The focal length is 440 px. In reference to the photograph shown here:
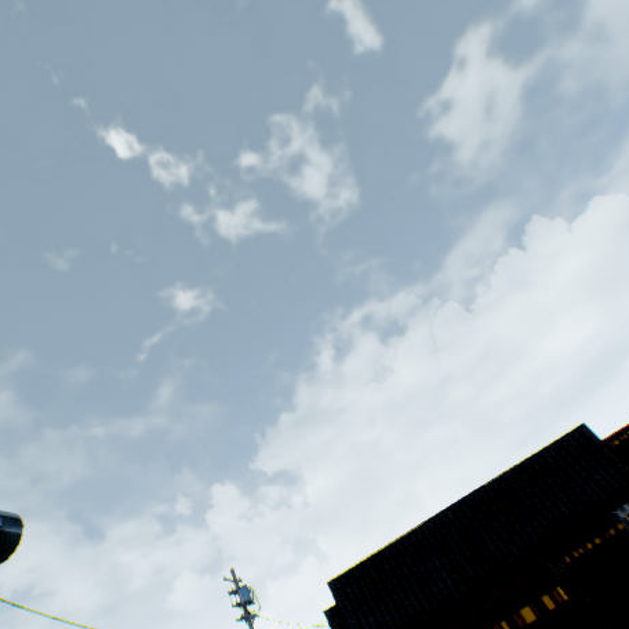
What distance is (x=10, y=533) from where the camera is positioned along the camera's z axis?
22.0 feet

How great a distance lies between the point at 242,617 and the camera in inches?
837

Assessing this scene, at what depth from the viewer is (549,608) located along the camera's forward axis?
230 inches

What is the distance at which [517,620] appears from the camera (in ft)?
19.3

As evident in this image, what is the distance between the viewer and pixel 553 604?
19.2 ft

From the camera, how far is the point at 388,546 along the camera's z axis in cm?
1762
